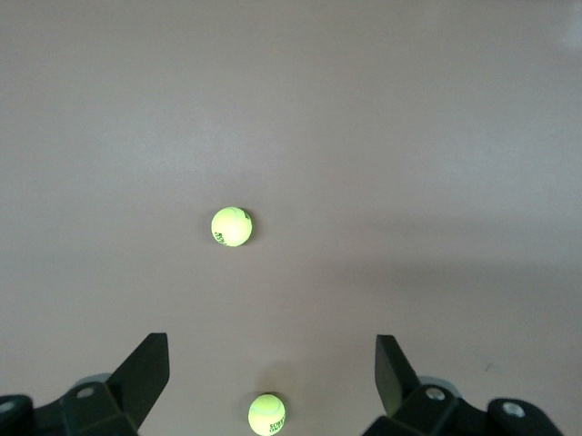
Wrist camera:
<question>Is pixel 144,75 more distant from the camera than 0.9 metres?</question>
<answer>No</answer>
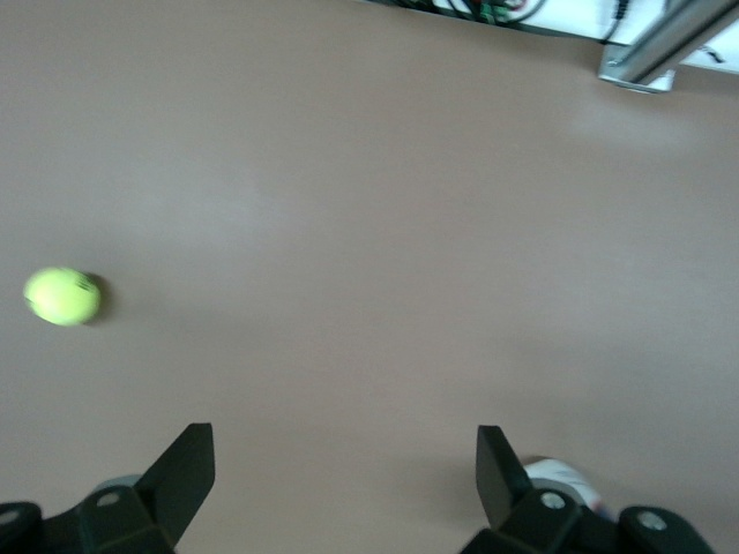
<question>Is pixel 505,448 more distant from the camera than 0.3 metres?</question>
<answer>No</answer>
